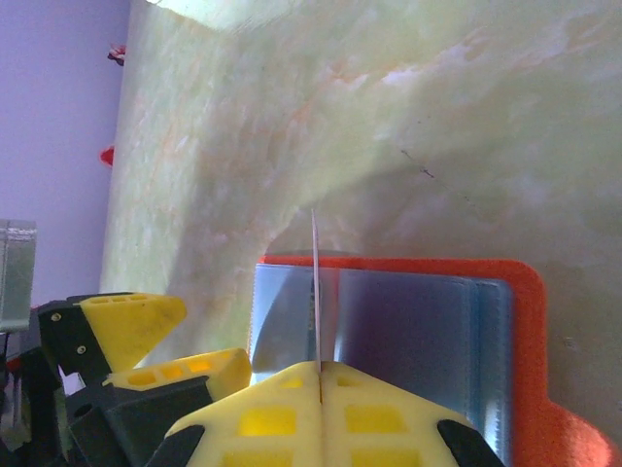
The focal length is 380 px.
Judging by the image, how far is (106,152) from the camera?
63.4cm

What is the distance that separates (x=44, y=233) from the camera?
1.923ft

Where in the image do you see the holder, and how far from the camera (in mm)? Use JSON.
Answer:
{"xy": [530, 292], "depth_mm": 98}

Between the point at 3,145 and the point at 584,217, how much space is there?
0.71m

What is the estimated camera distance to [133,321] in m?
0.25

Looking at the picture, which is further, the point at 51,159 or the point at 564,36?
the point at 51,159

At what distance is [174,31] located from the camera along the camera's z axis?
37.8 cm

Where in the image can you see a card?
(314, 282)

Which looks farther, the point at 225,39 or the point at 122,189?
the point at 122,189

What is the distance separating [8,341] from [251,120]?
176 mm

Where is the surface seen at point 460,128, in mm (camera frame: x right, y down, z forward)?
(47, -34, 120)

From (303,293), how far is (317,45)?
0.12 m

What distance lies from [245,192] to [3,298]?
0.409 feet

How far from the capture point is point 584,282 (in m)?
0.09

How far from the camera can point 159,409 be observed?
137 millimetres

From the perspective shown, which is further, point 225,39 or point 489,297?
point 225,39

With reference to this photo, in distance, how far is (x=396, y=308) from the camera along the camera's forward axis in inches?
5.04

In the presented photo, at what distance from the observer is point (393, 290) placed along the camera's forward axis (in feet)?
0.43

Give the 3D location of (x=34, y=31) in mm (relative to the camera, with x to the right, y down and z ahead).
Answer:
(-425, -308, 571)
